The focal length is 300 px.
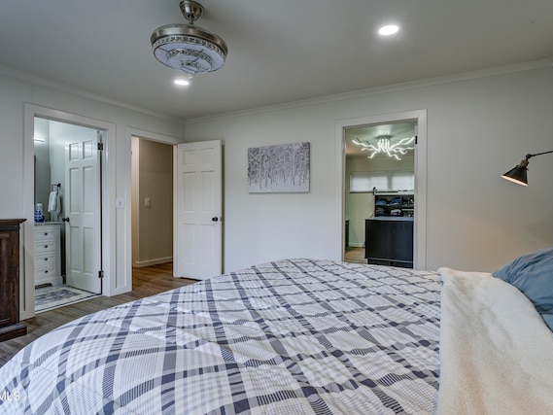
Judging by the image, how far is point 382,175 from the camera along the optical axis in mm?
7572

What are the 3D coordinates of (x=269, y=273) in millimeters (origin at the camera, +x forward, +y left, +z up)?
(2005, 44, -435)

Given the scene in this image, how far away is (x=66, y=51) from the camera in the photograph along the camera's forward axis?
2508mm

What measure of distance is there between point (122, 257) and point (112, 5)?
113 inches

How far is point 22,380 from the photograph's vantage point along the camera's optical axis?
960mm

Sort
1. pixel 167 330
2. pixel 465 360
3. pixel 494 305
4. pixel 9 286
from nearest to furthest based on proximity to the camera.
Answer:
pixel 465 360
pixel 167 330
pixel 494 305
pixel 9 286

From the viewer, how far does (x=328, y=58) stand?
2.63 meters

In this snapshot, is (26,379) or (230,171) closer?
(26,379)

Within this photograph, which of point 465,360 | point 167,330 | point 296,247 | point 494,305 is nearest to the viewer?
point 465,360

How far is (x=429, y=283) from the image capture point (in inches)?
70.8

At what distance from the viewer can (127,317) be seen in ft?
3.86

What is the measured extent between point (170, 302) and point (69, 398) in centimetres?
56

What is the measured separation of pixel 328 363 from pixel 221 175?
3.61 metres

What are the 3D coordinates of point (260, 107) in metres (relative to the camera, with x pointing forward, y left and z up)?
(4.01, 0.20, 1.32)

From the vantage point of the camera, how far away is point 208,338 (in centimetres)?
102

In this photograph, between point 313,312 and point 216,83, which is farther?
point 216,83

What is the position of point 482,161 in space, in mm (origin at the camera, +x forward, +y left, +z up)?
(2868, -1958, 434)

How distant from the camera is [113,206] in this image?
3.75m

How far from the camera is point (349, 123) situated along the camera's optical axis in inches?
138

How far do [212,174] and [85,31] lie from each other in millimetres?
2299

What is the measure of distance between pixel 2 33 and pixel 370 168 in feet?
23.2

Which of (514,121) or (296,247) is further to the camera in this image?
(296,247)

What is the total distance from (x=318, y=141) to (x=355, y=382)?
317 centimetres
